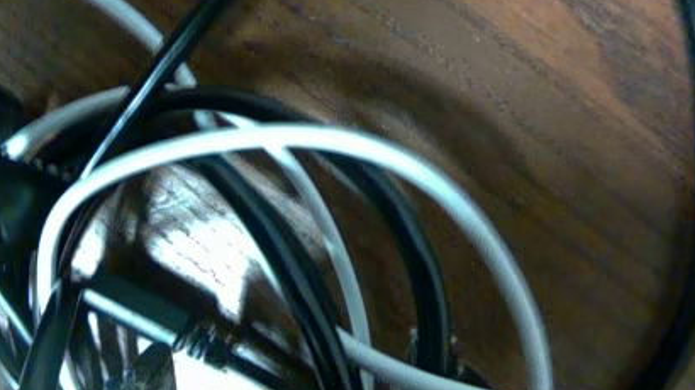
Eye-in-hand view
- Find the depth of the spot at pixel (x=226, y=167). Report lengths in cm.
= 9.8
- What's the distance from my viewpoint to the spot at pixel (x=507, y=231)? Report lengths in cm.
= 9.9
- distance the spot at pixel (x=687, y=65) and the spot at pixel (x=192, y=7)
Report lengths in cm.
= 8.1
- Could you estimate how far the spot at pixel (x=687, y=65) is from the camera? Report lengths in cm.
= 9.0
